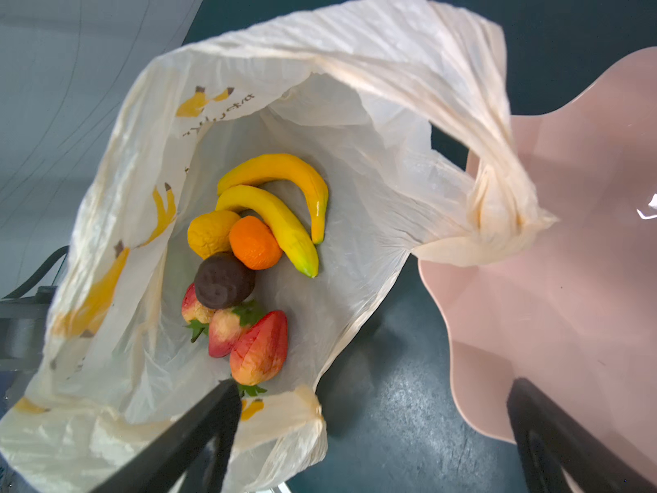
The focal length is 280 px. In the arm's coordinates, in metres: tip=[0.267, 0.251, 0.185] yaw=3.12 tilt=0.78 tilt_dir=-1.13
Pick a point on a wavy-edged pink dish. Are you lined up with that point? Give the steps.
Wavy-edged pink dish: at (616, 314)
Spot straight below the gripper: (441, 345)
Error right in the picture ~ 0.124 m
Error up in the picture ~ 0.027 m
Picture right, in the arm's axes = (cos(yaw), sin(yaw)) = (cos(3.12), sin(3.12)) = (-1.000, 0.022)
Picture up, in the arm's axes = (-sin(yaw), cos(yaw)) = (-0.022, -1.000)
Move = error right * picture right + error up * picture up = 0.124 * (-1.000, 0.022) + 0.027 * (-0.022, -1.000) = (-0.125, -0.024) m
Target = tip + move = (0.267, 0.251) + (-0.125, -0.024) = (0.142, 0.227) m
Distance to move = sqrt((-0.125)**2 + (-0.024)**2) = 0.127 m
Lined up (within 0.02 m)? 0.127 >= 0.02, so no
